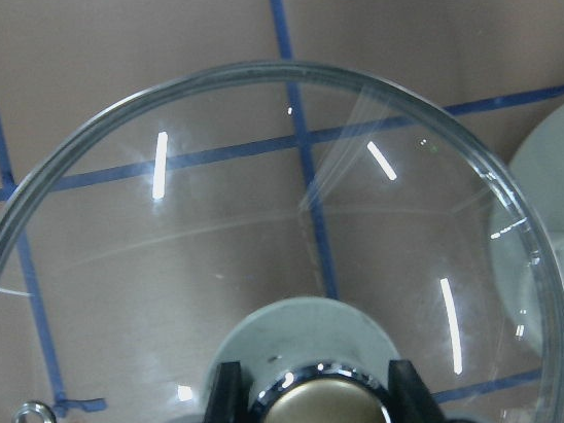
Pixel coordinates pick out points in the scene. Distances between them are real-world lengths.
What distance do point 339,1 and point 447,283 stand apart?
0.241 meters

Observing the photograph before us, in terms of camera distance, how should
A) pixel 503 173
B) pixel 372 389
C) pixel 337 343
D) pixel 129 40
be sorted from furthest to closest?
pixel 129 40 > pixel 503 173 > pixel 337 343 > pixel 372 389

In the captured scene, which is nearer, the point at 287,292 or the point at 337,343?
the point at 337,343

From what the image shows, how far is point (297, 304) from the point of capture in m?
0.172

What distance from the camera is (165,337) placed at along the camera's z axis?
1.285 ft

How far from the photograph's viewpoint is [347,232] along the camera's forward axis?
1.288ft

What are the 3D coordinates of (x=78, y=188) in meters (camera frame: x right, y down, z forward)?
(-0.163, -0.018, 0.381)

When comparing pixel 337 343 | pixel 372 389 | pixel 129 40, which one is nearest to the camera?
pixel 372 389

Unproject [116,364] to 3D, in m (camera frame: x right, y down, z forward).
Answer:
(-0.136, 0.126, 0.390)

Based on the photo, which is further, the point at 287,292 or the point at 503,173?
the point at 287,292

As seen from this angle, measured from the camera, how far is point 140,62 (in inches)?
14.92

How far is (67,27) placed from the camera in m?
0.373

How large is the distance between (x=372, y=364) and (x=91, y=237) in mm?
293

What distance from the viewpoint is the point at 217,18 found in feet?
1.247

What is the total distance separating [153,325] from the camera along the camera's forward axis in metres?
0.390

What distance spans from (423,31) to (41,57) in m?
0.306

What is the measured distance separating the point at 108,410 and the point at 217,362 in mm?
283

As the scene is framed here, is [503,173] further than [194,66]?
No

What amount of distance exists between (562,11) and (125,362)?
1.525 ft

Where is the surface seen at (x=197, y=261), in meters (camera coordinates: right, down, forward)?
(-0.070, 0.042, 0.391)

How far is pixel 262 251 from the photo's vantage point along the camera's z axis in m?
0.394

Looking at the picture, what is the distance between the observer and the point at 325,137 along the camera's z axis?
38.8 cm

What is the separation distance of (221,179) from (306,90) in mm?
99
